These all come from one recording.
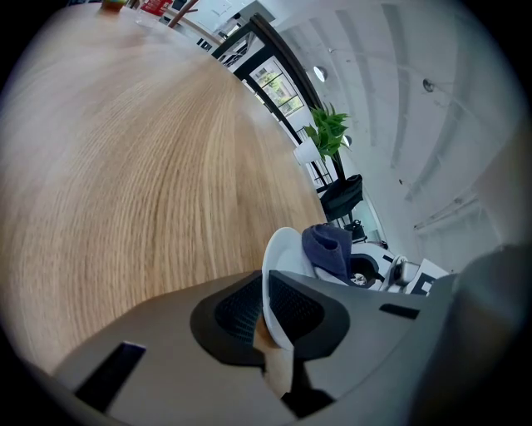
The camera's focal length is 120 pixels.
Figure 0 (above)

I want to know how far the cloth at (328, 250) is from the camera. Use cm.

15.1 cm

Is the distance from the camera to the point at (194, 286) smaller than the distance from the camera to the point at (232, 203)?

Yes

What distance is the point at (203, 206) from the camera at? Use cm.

9.0 cm

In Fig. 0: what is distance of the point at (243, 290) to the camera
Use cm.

7.5 cm

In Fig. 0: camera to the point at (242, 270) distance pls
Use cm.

9.8 cm

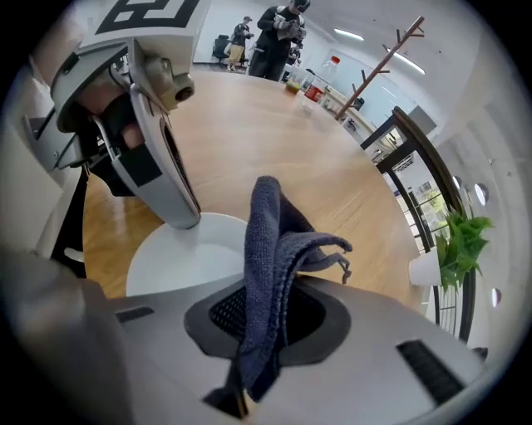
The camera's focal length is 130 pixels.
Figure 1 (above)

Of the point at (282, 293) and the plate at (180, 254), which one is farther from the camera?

The plate at (180, 254)

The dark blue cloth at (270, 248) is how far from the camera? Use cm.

8.1 cm

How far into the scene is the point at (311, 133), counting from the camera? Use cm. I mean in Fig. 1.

29.2 cm

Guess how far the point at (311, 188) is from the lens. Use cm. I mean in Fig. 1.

19.8 cm

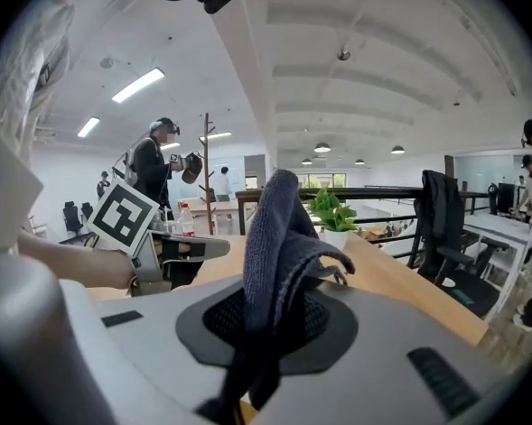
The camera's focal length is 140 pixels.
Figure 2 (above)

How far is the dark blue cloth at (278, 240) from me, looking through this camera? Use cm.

8.4 cm

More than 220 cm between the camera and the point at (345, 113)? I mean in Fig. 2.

Yes

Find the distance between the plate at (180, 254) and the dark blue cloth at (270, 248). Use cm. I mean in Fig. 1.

8.7 cm

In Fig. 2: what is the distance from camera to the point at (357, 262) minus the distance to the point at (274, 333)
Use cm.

36.6 cm

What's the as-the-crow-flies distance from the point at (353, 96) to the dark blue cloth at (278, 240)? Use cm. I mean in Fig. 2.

445.6 cm

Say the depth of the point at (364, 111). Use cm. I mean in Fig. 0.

294.5 cm

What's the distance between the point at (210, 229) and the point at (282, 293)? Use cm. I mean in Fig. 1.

8.5 cm

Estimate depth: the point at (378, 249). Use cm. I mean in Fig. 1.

20.4 cm

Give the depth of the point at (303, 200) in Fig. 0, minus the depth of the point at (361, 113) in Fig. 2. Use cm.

-273.7 cm

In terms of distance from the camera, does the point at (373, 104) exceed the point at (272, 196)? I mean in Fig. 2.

Yes

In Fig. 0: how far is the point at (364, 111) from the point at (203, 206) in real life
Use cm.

568.1 cm

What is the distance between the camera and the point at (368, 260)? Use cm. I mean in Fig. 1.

18.2 cm

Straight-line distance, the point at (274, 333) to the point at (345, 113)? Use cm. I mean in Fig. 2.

503.6 cm

